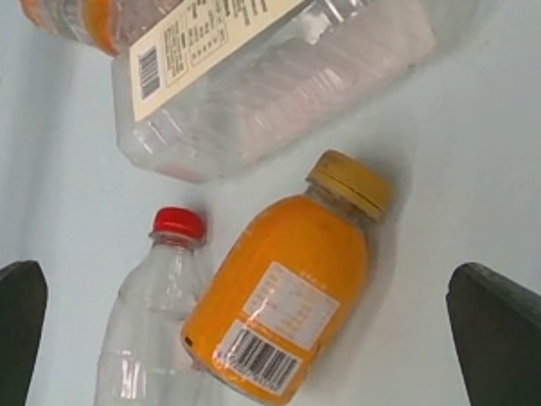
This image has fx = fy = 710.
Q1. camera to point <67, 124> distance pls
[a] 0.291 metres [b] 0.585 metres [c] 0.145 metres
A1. [b]

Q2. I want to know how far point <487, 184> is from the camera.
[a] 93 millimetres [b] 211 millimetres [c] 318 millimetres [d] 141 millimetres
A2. [c]

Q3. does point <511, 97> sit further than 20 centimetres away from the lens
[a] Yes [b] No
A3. [a]

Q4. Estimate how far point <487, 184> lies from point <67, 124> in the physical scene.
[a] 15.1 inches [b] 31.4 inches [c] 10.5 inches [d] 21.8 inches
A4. [a]

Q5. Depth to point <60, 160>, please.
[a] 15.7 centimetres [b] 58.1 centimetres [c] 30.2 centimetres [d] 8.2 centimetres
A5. [b]

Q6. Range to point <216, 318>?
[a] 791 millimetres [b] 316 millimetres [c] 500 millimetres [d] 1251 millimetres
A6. [b]

